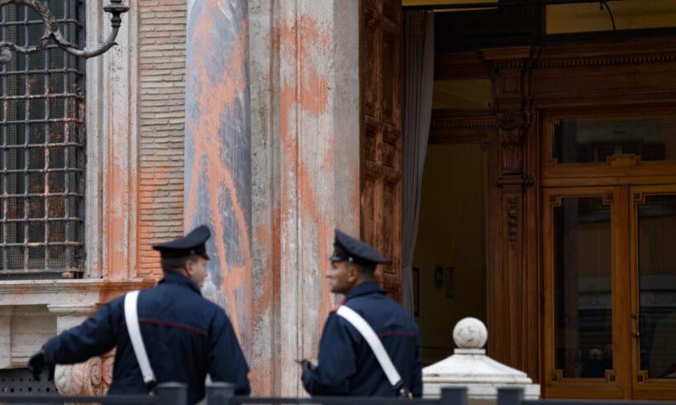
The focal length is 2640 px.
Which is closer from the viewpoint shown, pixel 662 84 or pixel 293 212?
pixel 293 212

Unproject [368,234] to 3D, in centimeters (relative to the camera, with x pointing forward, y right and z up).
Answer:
(2103, 24, -25)

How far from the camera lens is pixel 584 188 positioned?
86.1 ft

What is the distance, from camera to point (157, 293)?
12.0 meters

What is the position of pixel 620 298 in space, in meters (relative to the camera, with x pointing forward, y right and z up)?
(25.91, 2.77, -0.95)

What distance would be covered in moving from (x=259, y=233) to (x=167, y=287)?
779 cm

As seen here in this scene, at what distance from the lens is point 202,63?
62.5 feet

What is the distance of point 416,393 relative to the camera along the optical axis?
12.4 meters

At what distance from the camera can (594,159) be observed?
26.3 metres

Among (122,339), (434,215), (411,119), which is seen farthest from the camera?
(434,215)

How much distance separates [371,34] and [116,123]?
7.53 feet

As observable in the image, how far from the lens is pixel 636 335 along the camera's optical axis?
84.8 ft

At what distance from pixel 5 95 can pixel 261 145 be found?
8.31 ft

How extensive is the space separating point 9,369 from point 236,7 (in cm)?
358

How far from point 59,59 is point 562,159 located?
698 cm

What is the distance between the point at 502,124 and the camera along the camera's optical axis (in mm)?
26326

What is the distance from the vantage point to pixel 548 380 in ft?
85.3

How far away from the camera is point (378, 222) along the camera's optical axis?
21.4 meters

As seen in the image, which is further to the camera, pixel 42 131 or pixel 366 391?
pixel 42 131

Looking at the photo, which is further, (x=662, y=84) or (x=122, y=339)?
(x=662, y=84)

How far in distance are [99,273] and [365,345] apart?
8.75 meters

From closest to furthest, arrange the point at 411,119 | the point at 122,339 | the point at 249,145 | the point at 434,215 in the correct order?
the point at 122,339, the point at 249,145, the point at 411,119, the point at 434,215

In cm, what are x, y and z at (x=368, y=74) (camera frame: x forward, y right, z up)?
(2132, 25, 103)
